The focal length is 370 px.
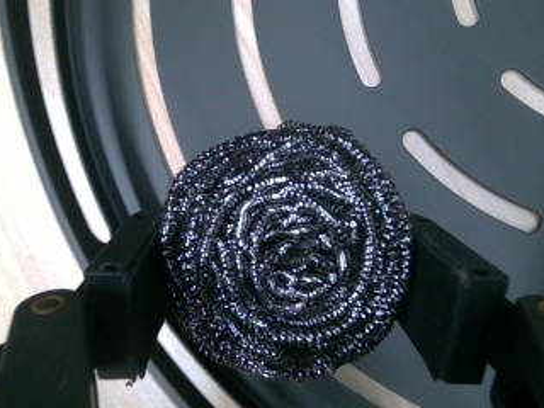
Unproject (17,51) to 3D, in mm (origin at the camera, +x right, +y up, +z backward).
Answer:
(-103, 62, -141)

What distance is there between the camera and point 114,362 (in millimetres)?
65

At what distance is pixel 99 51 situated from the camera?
141mm

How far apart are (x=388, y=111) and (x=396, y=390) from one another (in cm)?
10.3

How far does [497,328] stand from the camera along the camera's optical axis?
0.225 feet

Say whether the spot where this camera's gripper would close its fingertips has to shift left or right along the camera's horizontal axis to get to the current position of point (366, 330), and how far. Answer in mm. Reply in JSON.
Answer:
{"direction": "right", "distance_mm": 18}

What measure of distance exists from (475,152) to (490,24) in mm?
47

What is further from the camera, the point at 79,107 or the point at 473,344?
the point at 79,107

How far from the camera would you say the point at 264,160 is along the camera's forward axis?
0.215ft

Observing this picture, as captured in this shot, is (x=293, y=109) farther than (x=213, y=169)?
Yes

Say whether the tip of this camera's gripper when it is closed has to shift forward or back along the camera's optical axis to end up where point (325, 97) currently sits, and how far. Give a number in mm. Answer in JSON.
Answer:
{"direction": "forward", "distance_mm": 30}

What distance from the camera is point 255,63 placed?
0.143m

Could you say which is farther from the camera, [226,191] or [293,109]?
[293,109]

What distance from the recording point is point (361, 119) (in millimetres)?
142

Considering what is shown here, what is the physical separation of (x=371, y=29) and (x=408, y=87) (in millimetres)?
26

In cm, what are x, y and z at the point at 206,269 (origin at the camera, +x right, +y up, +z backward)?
(-1.2, -1.2, -6.5)

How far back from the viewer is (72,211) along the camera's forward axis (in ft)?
0.462

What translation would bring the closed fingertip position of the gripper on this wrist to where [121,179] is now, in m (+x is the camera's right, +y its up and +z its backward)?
(-0.058, 0.016, -0.028)

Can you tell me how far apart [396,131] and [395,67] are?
2.4 cm

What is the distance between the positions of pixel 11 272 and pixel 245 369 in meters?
0.126

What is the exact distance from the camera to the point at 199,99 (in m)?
0.142

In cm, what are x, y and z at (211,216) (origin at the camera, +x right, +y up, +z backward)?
(-1.1, -0.2, -6.5)

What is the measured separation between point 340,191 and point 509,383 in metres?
0.043

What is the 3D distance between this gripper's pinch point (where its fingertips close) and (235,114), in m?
0.052

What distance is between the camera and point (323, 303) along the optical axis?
0.065 m
